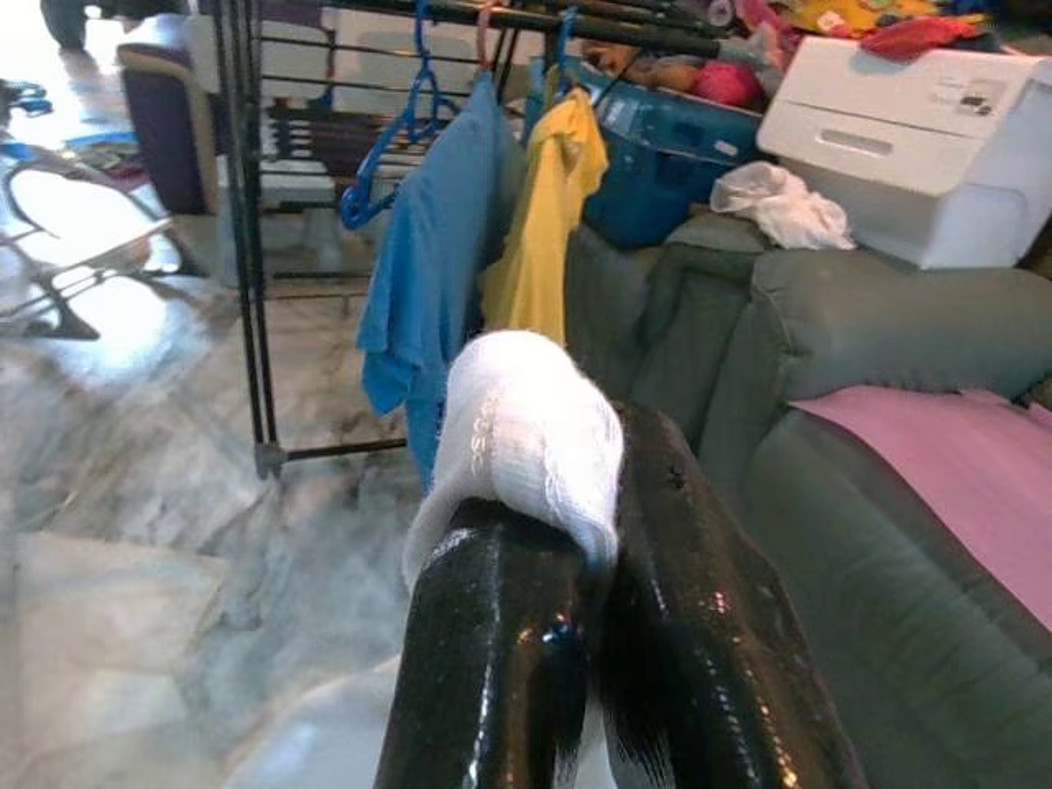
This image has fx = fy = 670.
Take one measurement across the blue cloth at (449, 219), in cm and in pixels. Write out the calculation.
Actual span: about 33.8 cm
Edge pixels: (395, 406), (491, 78)
Span in the image = sqrt((491 - 395)^2 + (406 - 78)^2) = 342 px
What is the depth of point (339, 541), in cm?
113.8
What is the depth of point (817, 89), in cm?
108.4
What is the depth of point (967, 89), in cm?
93.2
